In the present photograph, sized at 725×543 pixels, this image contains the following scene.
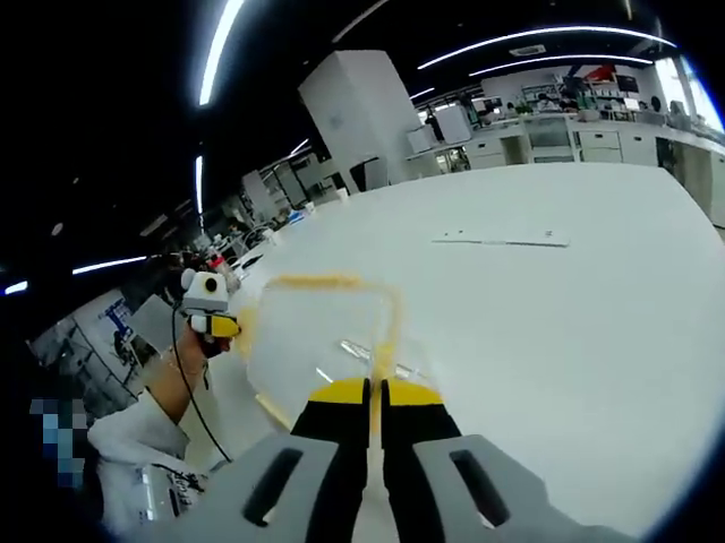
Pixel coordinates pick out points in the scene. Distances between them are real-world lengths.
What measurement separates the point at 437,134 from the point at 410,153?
0.605 meters

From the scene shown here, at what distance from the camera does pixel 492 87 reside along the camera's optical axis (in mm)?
4419

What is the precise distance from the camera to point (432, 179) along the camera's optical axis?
1083 mm

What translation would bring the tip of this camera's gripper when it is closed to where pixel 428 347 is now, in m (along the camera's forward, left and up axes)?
(0.164, -0.055, -0.036)

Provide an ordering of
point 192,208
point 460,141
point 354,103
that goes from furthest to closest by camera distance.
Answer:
point 192,208
point 354,103
point 460,141

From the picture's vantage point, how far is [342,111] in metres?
2.646

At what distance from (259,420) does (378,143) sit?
3060 mm

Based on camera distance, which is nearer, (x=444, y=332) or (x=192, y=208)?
(x=444, y=332)

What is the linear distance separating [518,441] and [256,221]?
6.378 m

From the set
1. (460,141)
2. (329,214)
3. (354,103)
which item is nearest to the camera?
(329,214)

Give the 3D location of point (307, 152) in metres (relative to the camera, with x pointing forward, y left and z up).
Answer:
(5.512, 1.832, 3.282)

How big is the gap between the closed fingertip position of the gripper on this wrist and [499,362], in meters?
0.162

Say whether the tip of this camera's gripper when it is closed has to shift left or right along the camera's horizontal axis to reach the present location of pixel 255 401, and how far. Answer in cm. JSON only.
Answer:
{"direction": "left", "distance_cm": 21.8}

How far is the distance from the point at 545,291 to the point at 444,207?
18.45 inches

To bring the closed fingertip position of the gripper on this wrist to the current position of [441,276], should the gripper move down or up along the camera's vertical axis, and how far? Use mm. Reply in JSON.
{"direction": "up", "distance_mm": 55}

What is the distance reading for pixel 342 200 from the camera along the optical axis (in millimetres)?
1521

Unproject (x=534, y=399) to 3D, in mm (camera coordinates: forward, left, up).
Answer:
(171, -151, -119)

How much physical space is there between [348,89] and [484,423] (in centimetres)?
335.7

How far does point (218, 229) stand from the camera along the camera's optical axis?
487.3 centimetres

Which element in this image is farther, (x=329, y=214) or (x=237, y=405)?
(x=329, y=214)

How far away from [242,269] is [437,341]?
1291mm

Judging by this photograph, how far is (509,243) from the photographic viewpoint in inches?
15.50

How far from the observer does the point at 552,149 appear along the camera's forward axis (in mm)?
1350

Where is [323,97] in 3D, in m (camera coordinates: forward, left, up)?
(2.637, 0.763, 2.541)

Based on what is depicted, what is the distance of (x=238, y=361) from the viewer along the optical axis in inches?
17.81

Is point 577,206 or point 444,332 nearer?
point 444,332

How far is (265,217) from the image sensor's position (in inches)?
219.61
